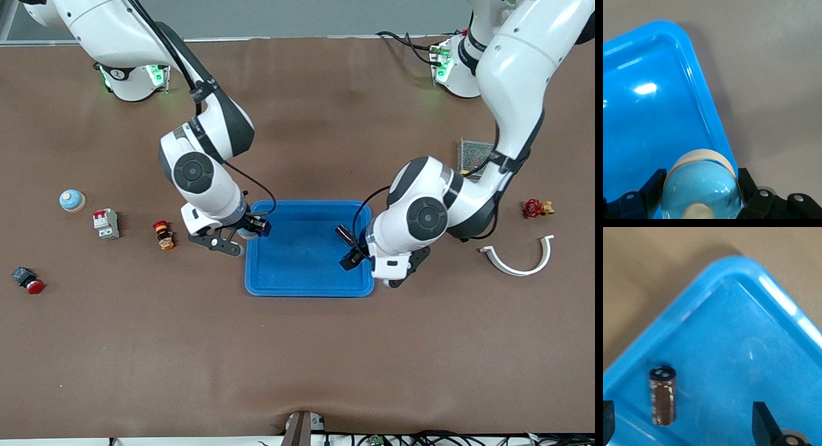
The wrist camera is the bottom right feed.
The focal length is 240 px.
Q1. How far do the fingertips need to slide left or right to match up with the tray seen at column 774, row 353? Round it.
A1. 9 centimetres right

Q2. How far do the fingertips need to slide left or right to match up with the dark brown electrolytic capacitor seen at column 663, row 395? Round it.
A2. 3 centimetres left

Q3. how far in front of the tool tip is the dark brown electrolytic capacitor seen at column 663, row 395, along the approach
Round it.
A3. around 8 centimetres

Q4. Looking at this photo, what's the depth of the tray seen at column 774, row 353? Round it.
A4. around 26 centimetres

